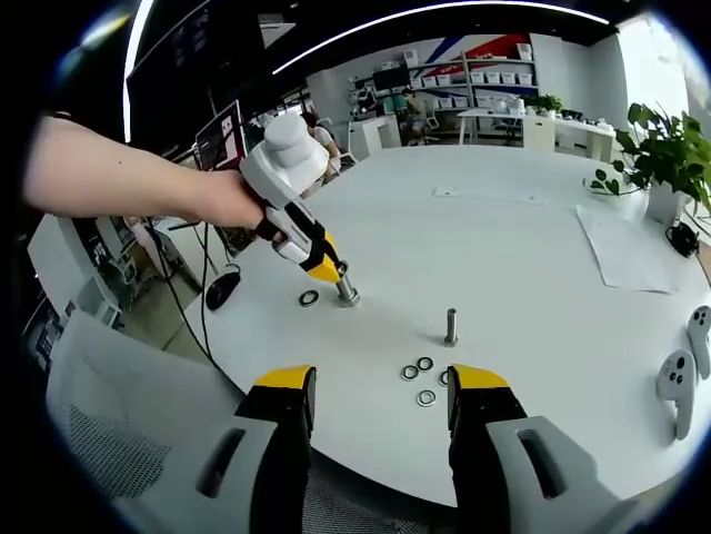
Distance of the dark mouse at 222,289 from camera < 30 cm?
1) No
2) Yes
1
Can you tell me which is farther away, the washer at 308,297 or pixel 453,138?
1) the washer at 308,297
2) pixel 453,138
2
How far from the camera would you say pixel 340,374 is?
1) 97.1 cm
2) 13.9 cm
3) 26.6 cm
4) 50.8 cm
3
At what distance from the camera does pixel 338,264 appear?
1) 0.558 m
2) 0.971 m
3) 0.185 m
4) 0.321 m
4
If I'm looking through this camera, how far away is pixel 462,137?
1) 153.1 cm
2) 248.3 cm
2
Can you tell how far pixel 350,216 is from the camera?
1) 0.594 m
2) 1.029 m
1
